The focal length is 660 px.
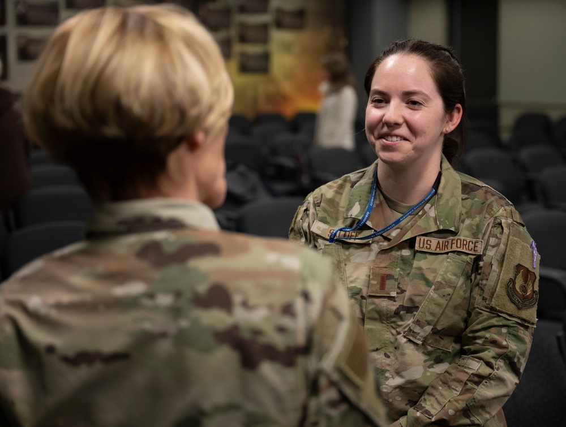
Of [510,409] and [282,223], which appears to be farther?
[282,223]

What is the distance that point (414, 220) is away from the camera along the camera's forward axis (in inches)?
59.4

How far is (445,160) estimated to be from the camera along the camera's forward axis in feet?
5.21

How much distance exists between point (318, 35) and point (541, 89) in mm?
3610

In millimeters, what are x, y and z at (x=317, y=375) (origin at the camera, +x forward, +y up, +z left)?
(748, -185, -39)

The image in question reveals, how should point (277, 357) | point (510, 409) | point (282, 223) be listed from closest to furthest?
point (277, 357) < point (510, 409) < point (282, 223)

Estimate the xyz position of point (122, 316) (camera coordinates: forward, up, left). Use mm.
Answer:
(740, -117, 181)

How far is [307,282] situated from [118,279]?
217 millimetres

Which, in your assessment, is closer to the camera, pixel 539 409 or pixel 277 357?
pixel 277 357

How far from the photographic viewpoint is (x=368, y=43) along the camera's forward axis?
33.7 feet

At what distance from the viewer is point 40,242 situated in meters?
2.95

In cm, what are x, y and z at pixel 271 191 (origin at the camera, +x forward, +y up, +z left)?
(462, 16, 8)

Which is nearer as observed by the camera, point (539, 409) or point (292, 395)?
point (292, 395)

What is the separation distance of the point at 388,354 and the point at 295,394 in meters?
0.75

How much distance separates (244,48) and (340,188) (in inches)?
362

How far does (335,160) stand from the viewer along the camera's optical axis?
6105 mm

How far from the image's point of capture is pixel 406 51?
4.96 feet

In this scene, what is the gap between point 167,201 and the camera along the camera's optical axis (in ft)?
2.60

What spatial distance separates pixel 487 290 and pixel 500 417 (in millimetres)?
320

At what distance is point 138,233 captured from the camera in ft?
2.59

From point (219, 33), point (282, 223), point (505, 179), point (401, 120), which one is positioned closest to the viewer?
point (401, 120)

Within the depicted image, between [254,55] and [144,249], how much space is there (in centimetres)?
1005

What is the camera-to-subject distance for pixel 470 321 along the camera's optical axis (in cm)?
145
